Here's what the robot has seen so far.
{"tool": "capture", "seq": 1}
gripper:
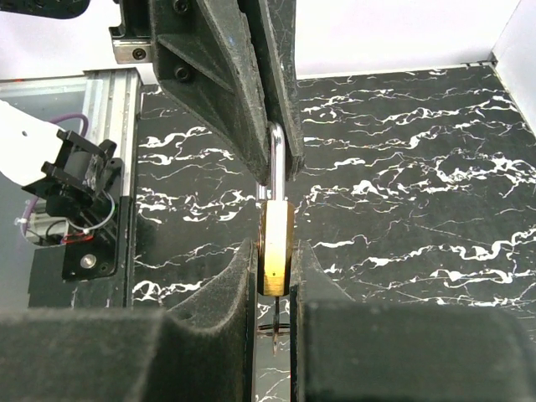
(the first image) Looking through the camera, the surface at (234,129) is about 15.1 cm away.
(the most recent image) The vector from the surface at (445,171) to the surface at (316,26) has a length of 35.1 cm.
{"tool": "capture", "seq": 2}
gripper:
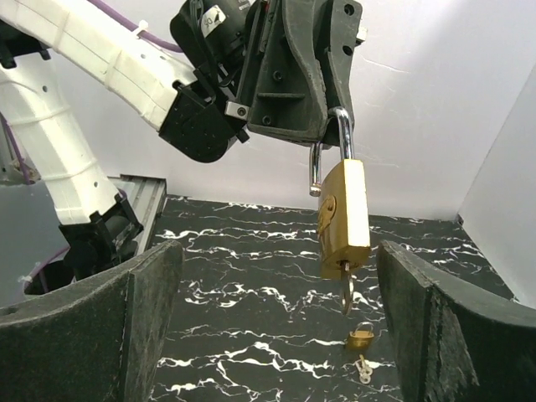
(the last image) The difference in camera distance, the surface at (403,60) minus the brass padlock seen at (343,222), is 56.0 cm.
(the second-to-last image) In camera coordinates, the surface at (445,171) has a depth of 58.8 cm.
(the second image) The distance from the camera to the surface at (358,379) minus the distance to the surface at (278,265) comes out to -17.2 cm.
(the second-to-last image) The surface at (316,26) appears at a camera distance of 66.3 cm.
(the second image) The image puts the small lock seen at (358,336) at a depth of 51.5 cm.
